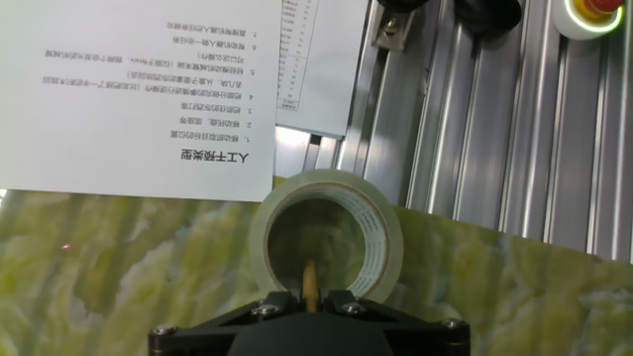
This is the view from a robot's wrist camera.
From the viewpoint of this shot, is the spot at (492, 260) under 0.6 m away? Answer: Yes.
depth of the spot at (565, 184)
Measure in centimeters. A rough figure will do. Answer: 38
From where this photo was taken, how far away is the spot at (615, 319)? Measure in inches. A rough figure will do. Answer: 14
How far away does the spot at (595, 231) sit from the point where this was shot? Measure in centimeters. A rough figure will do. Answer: 37
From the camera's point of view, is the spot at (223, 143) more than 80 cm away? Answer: No.
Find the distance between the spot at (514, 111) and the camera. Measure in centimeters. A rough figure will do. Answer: 38
